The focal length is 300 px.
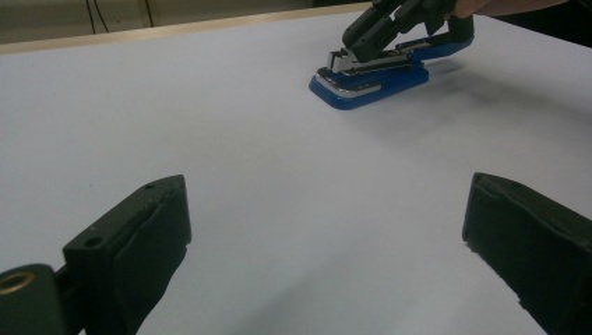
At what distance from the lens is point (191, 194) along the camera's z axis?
192mm

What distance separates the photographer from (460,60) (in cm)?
38.8

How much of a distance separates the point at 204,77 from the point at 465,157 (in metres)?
0.250

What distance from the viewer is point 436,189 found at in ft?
0.698

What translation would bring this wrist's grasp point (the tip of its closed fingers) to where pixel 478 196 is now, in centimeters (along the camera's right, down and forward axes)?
(4.1, 0.0, -3.0)

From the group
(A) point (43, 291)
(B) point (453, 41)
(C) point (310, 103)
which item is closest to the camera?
(A) point (43, 291)

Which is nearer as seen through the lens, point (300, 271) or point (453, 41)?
point (300, 271)

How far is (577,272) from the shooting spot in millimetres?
60

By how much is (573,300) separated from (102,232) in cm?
9.7

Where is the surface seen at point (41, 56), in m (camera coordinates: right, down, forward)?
(-0.259, -0.113, 0.306)

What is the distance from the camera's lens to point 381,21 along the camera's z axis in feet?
0.900

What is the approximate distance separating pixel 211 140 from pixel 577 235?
213mm

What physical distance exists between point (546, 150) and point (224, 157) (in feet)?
0.888

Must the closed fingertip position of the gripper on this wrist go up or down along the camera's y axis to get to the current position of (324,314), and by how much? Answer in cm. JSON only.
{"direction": "down", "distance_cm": 6.3}

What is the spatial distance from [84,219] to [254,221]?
0.096 meters

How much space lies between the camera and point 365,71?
287mm

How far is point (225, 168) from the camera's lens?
0.694ft

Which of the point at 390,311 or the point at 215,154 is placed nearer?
the point at 390,311

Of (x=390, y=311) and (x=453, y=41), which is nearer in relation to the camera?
(x=390, y=311)

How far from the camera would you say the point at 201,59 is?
0.332m

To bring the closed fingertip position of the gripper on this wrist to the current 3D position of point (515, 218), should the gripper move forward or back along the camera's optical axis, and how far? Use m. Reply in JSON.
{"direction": "back", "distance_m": 0.042}

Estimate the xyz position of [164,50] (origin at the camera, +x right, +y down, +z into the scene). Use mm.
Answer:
(-148, -131, 338)

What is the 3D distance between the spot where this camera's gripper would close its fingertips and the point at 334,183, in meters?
0.097

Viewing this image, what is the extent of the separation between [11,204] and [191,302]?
12.8 cm

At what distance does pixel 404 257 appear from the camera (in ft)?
0.561

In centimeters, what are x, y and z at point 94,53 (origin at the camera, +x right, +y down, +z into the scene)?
(-21.5, -12.2, 32.0)

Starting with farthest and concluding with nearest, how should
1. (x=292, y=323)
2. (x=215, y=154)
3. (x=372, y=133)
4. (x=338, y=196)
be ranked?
(x=372, y=133)
(x=215, y=154)
(x=338, y=196)
(x=292, y=323)
